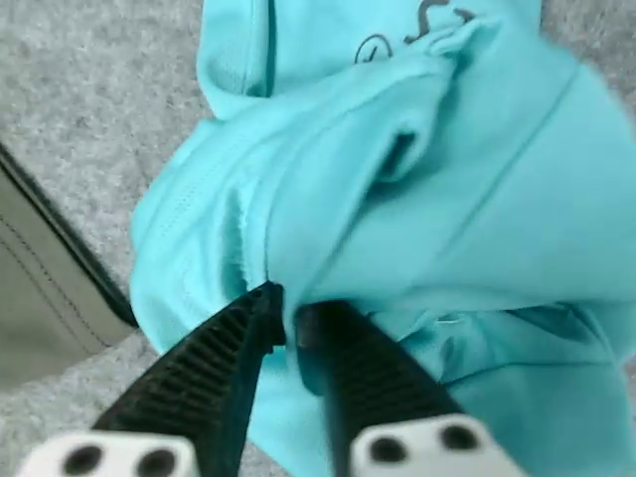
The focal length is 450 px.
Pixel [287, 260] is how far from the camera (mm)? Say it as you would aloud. one hundred twenty-nine millimetres
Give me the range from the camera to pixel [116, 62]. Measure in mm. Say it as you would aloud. one hundred thirty-nine millimetres
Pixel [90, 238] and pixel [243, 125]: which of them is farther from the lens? pixel [90, 238]
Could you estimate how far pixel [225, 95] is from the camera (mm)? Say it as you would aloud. one hundred thirty-five millimetres
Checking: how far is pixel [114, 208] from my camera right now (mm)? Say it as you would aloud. one hundred fifty-two millimetres
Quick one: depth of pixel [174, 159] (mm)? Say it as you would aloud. one hundred forty-five millimetres
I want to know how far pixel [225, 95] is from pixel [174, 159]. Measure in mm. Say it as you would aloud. twenty-seven millimetres
